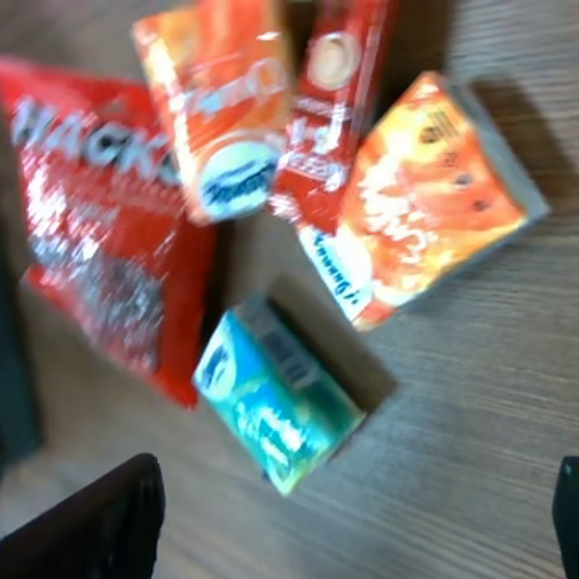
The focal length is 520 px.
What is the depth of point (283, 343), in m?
0.230
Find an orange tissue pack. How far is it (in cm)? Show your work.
Location: (431, 203)
Opposite edges: (336, 241), (499, 133)
Size in pixels = √((499 - 336)² + (241 - 133)²) = 196 px
Physical size ≈ 5.9 cm
Depth = focal length × physical size / size in pixels = 520 × 5.9 / 196 = 15.7 cm
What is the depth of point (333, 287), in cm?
18.0
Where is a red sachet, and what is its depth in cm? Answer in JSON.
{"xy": [330, 97], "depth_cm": 16.3}
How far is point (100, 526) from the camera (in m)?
0.072
